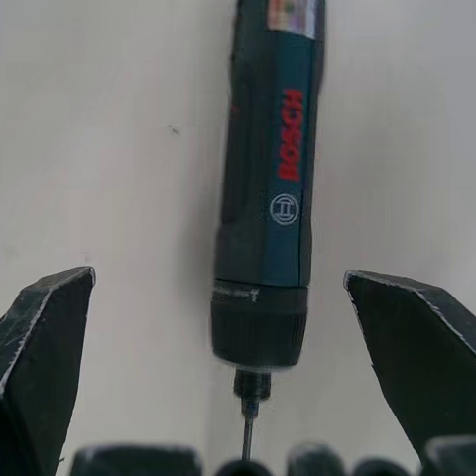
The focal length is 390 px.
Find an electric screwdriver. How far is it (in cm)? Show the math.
Pixel: (268, 197)
Edges: (220, 225), (311, 232)
Size in pixels = sqrt((311 - 220)**2 + (232 - 225)**2) = 91 px
Physical size ~ 3.4 cm
Depth = focal length * physical size / size in pixels = 390 * 3.4 / 91 = 14.6 cm
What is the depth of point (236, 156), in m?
0.148
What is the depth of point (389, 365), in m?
0.086
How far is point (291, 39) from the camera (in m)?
0.143
